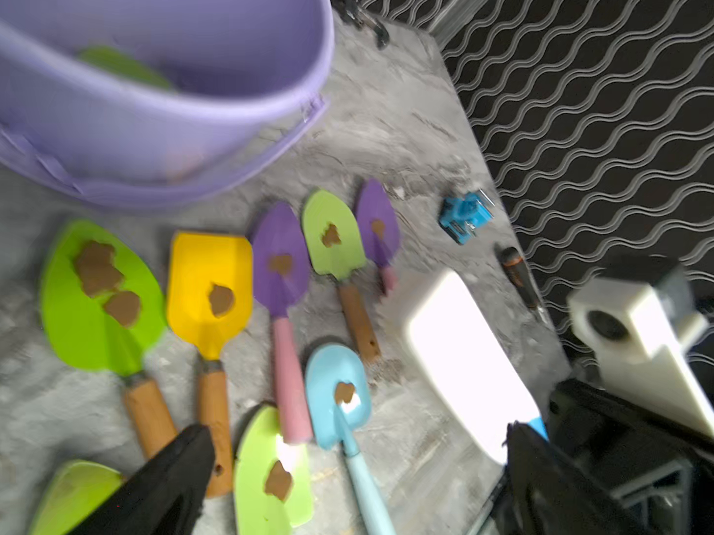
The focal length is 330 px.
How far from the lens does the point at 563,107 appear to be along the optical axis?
23.29 inches

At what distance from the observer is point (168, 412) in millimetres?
241

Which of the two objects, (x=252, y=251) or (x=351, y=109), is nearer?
(x=252, y=251)

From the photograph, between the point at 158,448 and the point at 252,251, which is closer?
the point at 158,448

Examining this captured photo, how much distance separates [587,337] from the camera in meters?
0.178

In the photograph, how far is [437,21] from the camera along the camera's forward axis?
27.23 inches

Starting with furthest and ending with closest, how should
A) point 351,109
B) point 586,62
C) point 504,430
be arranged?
point 586,62 → point 351,109 → point 504,430

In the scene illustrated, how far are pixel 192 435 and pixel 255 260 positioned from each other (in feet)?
0.776

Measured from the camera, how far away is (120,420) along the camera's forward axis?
240mm

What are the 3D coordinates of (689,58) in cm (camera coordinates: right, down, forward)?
(48.2, -28.3, 46.0)

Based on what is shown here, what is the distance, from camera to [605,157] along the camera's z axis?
1.844ft

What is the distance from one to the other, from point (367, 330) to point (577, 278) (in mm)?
517

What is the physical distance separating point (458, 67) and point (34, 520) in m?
0.871

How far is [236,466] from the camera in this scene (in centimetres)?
26.0

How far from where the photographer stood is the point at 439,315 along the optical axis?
0.399 feet

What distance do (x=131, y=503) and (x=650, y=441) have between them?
217 millimetres

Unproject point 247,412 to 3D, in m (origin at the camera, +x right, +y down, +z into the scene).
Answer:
(-0.095, 0.118, 0.291)

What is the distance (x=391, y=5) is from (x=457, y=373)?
2.336 ft

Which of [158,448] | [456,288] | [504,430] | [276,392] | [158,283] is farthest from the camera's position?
[276,392]

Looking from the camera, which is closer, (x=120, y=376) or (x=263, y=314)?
(x=120, y=376)

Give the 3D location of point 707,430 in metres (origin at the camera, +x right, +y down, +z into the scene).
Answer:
(0.174, 0.076, 0.161)

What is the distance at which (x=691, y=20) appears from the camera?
1.475 feet

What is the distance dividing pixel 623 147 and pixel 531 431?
2.135 feet
